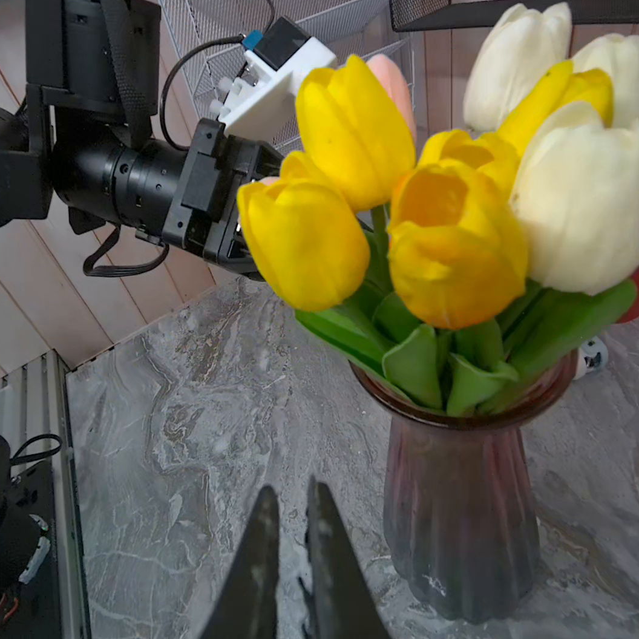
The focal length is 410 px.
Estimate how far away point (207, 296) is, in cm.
65.8
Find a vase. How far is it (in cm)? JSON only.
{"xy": [459, 497], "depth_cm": 21.6}
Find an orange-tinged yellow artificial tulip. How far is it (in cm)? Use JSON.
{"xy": [305, 239], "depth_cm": 11.3}
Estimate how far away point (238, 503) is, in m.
0.383
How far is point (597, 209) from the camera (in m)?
0.097
